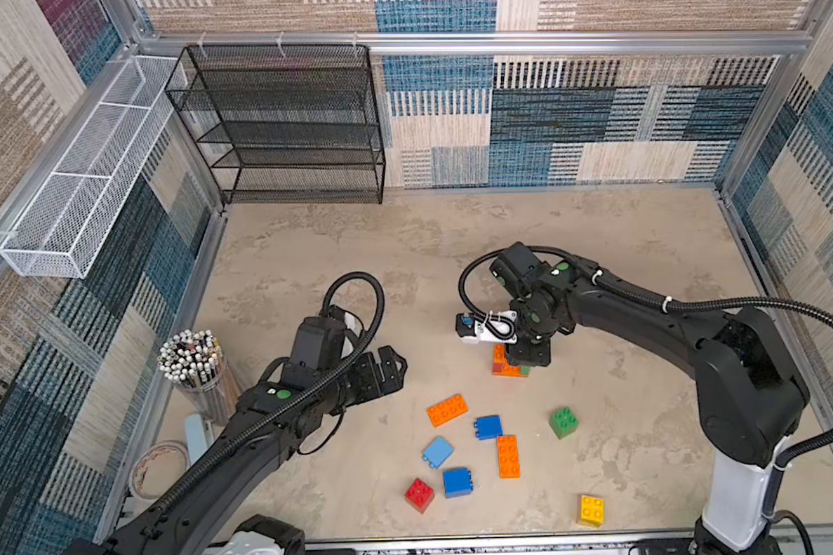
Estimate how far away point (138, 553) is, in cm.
42.3
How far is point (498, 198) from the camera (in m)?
1.221
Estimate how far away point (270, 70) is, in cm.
102.2
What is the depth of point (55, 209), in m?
0.725
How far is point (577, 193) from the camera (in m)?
1.238
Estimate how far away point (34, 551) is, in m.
0.720
